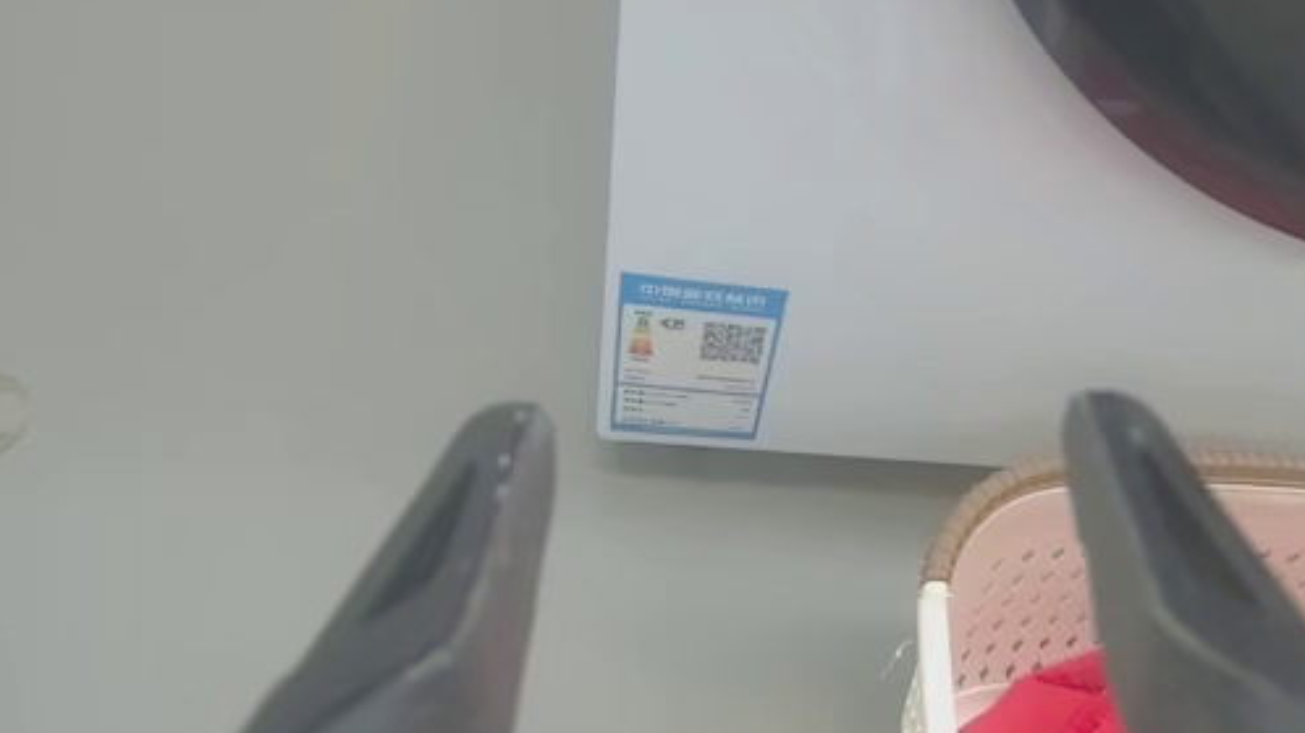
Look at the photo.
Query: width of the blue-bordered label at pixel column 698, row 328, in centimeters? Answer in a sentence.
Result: From the image, the width of the blue-bordered label at pixel column 698, row 328 is estimated at 6.6 cm.
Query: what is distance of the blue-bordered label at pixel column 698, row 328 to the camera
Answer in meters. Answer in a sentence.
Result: The blue-bordered label at pixel column 698, row 328 sits 0.535 m from the camera.
